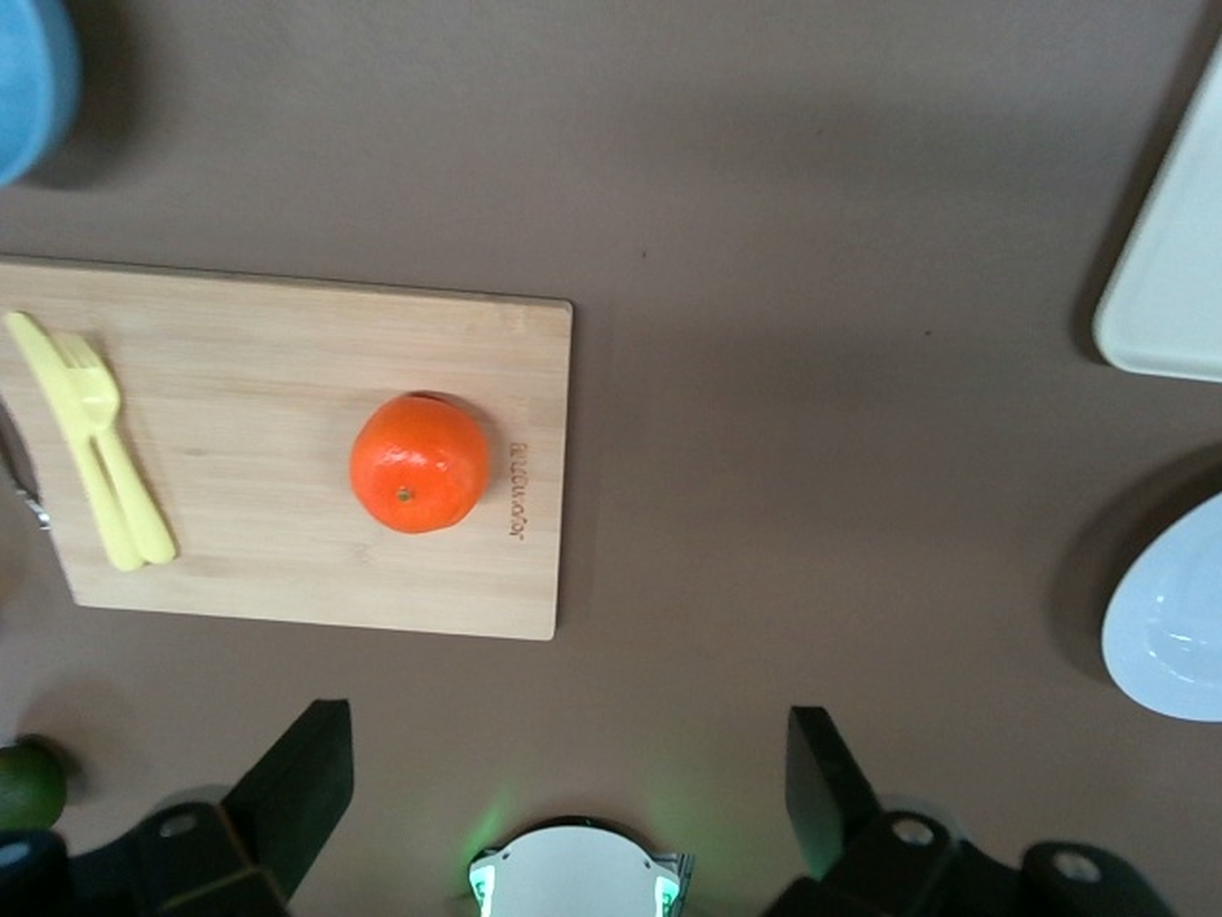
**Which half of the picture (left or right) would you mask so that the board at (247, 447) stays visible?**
right

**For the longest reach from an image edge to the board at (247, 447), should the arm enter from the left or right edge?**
right

